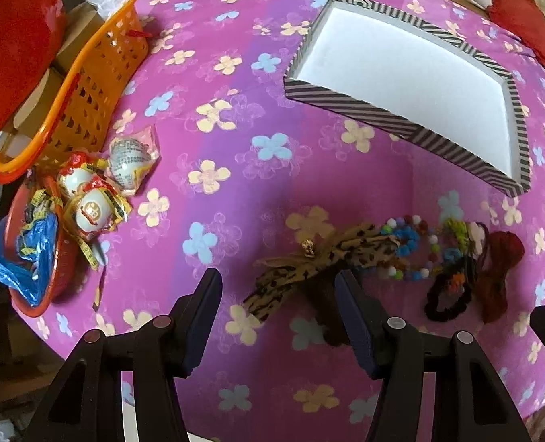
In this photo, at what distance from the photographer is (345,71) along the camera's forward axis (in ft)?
0.843

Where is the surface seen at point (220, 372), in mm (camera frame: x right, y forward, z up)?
(-54, 216, -155)

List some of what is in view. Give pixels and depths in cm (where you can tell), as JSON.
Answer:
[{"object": "red bowl", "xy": [35, 251]}, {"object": "orange basket", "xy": [79, 78]}, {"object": "pink flowery cloth", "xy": [240, 123], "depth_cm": 25.9}]

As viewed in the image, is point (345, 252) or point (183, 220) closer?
point (345, 252)

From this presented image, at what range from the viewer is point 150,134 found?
25.1 centimetres

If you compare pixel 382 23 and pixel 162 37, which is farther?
pixel 162 37

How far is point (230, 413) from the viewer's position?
0.674ft

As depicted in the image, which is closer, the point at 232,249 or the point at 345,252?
the point at 345,252

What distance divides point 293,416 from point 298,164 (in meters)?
0.265

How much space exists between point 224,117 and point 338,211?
0.161m

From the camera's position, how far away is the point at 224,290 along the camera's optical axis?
23.1cm

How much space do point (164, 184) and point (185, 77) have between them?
0.158 metres

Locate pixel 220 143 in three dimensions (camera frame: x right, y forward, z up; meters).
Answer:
(-0.058, 0.259, 0.085)

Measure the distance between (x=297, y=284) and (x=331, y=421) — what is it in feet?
0.536

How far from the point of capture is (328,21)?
0.903 ft

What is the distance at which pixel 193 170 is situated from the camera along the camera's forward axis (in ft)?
0.840

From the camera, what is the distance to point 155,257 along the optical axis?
24.4cm

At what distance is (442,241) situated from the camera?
215 mm
